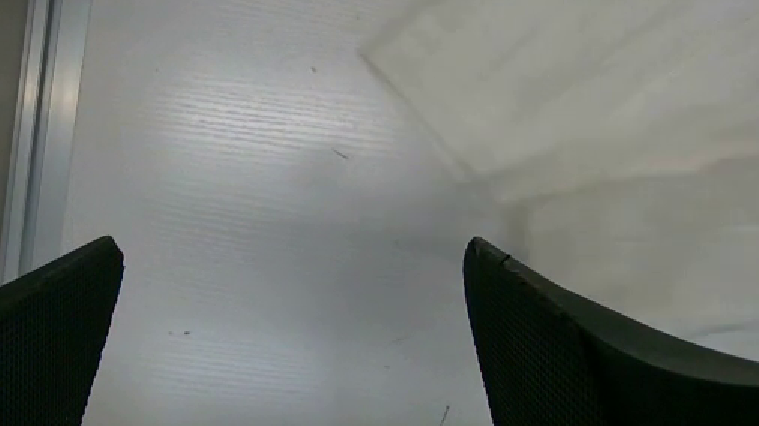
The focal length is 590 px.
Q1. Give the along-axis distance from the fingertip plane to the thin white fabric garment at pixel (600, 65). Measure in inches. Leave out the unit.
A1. 8.6

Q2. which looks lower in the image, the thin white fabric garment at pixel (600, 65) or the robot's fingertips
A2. the robot's fingertips

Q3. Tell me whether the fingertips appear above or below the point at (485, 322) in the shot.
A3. above

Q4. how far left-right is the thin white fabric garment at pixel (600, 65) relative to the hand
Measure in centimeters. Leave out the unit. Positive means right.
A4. 19.1

